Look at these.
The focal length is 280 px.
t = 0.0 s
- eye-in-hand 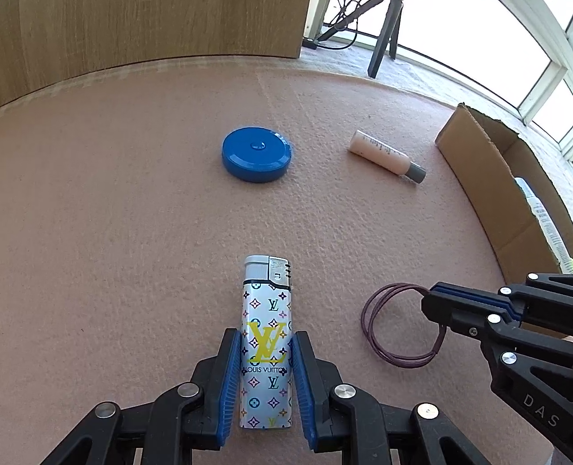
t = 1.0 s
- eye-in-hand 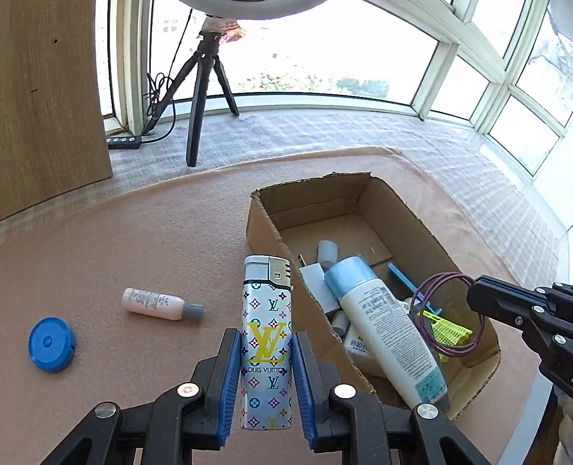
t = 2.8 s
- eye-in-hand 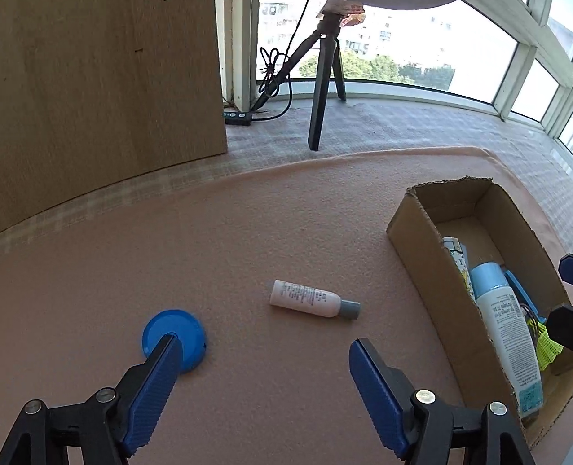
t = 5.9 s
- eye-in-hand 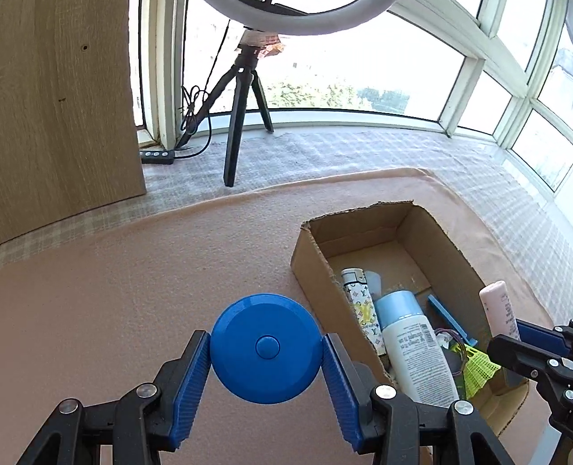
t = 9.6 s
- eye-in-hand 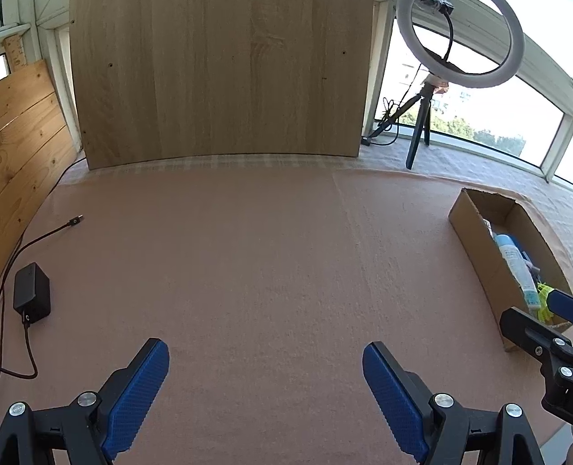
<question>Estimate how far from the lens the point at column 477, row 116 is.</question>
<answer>Approximately 64.5 cm</answer>
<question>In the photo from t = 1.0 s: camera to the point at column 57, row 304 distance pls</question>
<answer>Approximately 19.1 cm</answer>
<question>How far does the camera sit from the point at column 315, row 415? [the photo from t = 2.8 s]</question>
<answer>Approximately 16.8 cm</answer>
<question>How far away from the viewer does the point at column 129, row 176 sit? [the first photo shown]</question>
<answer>Approximately 17.1 cm</answer>
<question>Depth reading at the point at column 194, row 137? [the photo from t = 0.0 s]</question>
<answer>Approximately 20.2 cm</answer>
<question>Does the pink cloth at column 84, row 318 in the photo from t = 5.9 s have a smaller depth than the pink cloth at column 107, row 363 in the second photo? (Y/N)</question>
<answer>N</answer>
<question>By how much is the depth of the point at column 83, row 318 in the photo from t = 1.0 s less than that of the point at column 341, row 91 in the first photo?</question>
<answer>10.7 cm</answer>
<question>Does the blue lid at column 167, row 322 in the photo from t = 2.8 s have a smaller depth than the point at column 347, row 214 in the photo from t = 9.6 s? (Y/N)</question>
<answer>Y</answer>
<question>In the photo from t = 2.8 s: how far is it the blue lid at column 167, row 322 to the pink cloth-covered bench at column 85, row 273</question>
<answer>Approximately 11.4 cm</answer>
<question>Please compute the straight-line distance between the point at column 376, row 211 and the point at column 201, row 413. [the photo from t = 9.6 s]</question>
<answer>Approximately 36.0 cm</answer>
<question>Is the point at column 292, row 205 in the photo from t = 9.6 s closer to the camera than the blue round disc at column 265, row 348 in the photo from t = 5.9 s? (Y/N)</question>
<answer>N</answer>
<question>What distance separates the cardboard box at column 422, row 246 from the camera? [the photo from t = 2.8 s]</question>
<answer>Approximately 22.3 cm</answer>
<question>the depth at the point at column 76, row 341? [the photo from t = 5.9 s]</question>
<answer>Approximately 18.4 cm</answer>
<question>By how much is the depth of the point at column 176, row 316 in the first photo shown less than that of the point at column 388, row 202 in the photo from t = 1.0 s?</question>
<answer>19.1 cm</answer>
